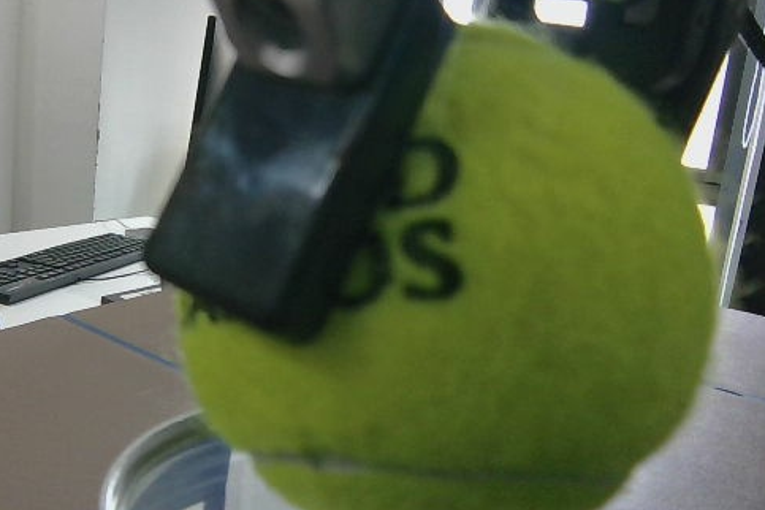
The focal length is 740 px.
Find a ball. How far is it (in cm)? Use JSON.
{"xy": [509, 350], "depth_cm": 8.7}
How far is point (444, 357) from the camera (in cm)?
8.7
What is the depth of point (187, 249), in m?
0.093
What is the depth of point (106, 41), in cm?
237.9
